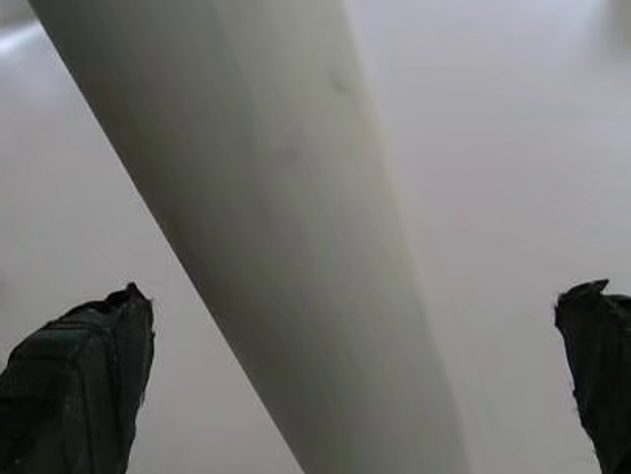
(1) what is distance of pixel (600, 420) to the camera
Measure in centimeters. No need to be exact.
Solution: 9 centimetres
(2) Depth reading at pixel (126, 442) in centimeters? No need to be exact.
Solution: 9 centimetres
(3) For this image, determine the depth of pixel (143, 328). Measure in centimeters. No need to be exact.
Solution: 10 centimetres
(4) distance camera pixel (569, 306)
Measure in centimeters. No need to be exact.
Solution: 10 centimetres
(5) Estimate the distance that separates pixel (143, 328) and pixel (600, 420). Measure in centimeters. No need to be exact.
Solution: 7 centimetres
(6) How far is pixel (126, 442) from pixel (569, 306) in centimeters? No need to be exact.
Solution: 7 centimetres
